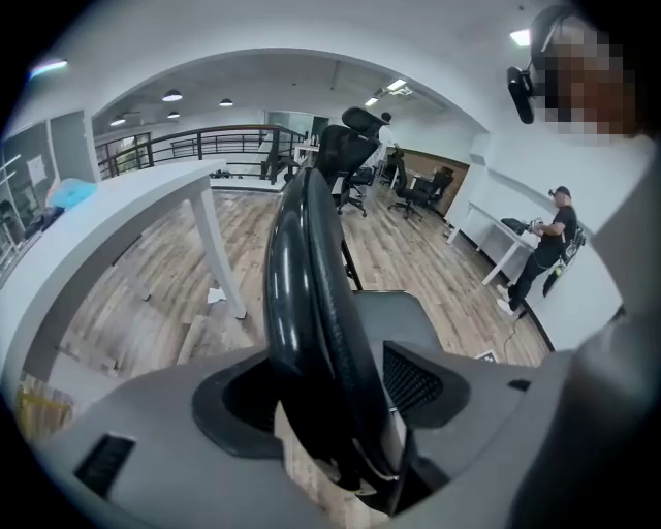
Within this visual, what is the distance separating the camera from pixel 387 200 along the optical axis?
3.394 metres

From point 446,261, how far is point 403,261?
2.644ft

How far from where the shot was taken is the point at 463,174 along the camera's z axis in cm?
269.3

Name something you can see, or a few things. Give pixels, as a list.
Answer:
- backrest (310, 269)

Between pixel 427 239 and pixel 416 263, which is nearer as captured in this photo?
pixel 416 263

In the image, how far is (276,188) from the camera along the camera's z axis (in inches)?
91.17

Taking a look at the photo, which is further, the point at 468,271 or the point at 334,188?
the point at 468,271

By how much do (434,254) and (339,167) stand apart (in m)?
1.633

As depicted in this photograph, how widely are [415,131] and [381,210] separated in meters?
4.292

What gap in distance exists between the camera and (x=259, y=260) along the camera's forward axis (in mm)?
1159

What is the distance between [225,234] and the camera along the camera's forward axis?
1.338 m

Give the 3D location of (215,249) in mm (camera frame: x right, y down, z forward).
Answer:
(-412, -55, 470)

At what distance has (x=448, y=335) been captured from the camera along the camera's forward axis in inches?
38.43

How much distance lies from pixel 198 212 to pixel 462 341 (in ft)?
5.612

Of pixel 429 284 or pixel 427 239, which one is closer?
pixel 429 284

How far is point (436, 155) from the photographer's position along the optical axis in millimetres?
3405

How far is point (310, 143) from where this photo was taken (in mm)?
2645

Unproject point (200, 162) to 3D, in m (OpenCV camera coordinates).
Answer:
(-0.371, -0.288, 0.312)
